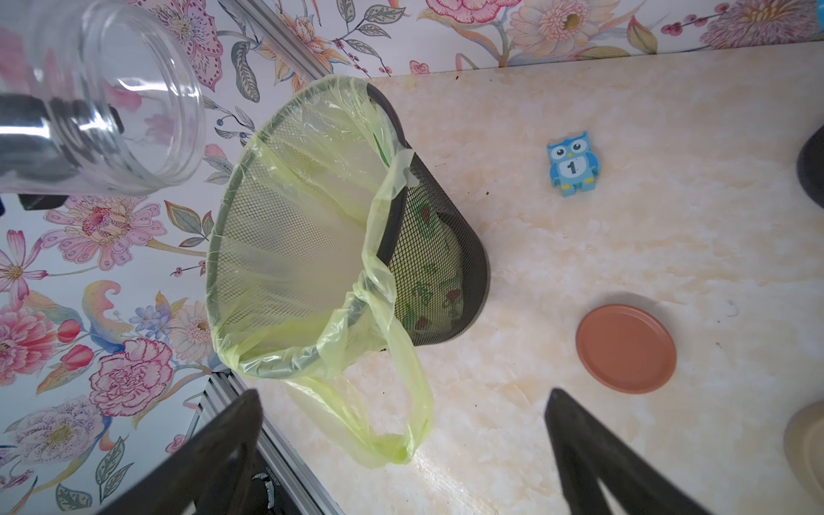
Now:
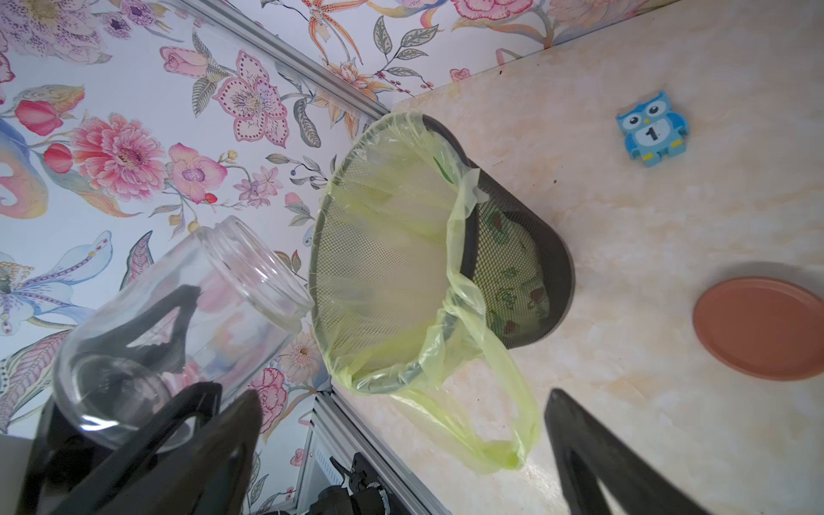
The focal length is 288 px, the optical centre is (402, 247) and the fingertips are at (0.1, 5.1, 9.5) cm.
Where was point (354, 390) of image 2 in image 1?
[241, 372]
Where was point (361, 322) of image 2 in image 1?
[267, 299]
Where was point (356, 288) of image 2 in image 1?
[269, 261]
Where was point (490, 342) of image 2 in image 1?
[395, 333]
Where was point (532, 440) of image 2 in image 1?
[423, 434]
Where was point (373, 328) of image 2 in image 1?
[281, 307]
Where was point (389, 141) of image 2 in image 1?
[329, 106]
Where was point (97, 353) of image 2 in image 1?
out of view
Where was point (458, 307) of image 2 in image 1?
[368, 292]
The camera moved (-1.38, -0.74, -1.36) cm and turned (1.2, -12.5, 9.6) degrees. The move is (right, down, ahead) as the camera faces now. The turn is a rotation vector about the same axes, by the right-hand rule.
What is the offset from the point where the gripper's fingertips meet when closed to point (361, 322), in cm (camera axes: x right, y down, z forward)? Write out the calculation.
Same point in image 1: (267, 299)
Lens distortion: small
Without the rotation = (267, 299) rotated by (-1.2, 12.5, -9.6) degrees = (347, 317)
Shift in x = 347 - 361 = -14 px
Pixels from centre = 347 - 402 = -55 px
Depth = (focal length * move right - pixels from centre * move ahead) / shift = (288 * (-1.38) - (-55) * (-1.36)) / (-14) = (-397.44 - 74.8) / (-14) = -472.24 / (-14) = 33.7 cm
Right of the camera ~ -4.9 cm
Down from the camera ~ 8.2 cm
Offset = (right, down, depth) - fingertips = (-4.9, 8.2, 33.7) - (0.1, 5.1, 9.5) = (-5.0, 3.1, 24.2) cm
Between the fingers? no
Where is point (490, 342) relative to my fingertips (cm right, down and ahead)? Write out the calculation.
Same point in image 1: (395, 333)
Lens distortion: small, but non-square pixels can throw off triangulation
Depth by eye ~ 18.0 cm
Right of the camera ~ 5.5 cm
Down from the camera ~ 5.6 cm
Offset = (right, down, depth) - fingertips = (5.5, 5.6, 18.0) - (0.1, 5.1, 9.5) = (5.4, 0.5, 8.5) cm
Between the fingers? no
